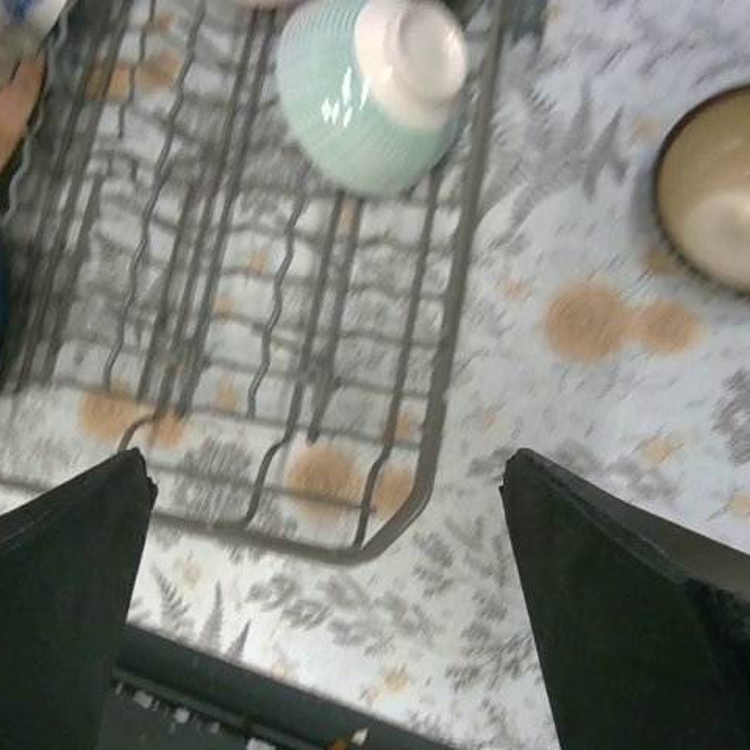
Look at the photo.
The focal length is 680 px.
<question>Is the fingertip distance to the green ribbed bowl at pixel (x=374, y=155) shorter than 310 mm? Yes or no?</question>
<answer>Yes</answer>
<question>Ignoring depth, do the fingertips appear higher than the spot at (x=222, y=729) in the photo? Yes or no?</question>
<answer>Yes</answer>
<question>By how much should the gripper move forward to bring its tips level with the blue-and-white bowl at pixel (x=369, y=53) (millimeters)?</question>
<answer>247</answer>
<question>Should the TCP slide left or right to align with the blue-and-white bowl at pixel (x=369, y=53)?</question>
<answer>right</answer>
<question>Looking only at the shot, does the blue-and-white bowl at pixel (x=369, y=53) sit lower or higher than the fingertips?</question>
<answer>Higher</answer>
